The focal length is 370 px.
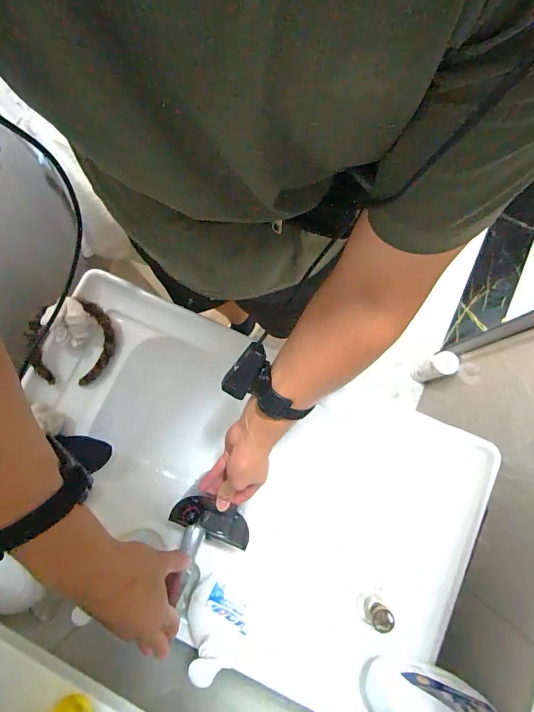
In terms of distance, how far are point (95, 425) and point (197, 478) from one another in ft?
0.726

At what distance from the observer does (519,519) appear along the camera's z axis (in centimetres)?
67.6

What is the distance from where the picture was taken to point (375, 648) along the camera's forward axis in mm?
590

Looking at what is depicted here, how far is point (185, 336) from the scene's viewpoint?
70.6 centimetres

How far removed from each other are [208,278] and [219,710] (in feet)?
1.934

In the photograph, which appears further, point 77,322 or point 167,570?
point 77,322

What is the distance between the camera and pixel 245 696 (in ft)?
1.757

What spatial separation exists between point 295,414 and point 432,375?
1033mm

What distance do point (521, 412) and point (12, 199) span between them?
1.082 m

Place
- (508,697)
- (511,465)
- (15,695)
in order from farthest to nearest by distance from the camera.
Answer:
(511,465) > (508,697) > (15,695)

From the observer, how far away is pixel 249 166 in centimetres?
25.9

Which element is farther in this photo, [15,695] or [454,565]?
[454,565]

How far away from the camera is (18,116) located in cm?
59.4

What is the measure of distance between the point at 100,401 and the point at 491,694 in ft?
2.684

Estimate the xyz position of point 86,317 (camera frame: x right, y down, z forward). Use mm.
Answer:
(-326, -70, 665)

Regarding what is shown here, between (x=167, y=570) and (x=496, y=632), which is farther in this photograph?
(x=496, y=632)

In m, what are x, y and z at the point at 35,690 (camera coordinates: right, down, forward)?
(-0.178, 0.256, 0.282)

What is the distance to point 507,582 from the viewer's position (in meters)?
0.650

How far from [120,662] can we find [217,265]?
1.720ft

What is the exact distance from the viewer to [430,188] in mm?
231

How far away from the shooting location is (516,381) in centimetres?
84.9

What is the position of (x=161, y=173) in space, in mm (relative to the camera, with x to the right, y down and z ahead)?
(-77, -133, 268)

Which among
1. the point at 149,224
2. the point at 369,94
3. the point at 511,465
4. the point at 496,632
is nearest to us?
the point at 369,94
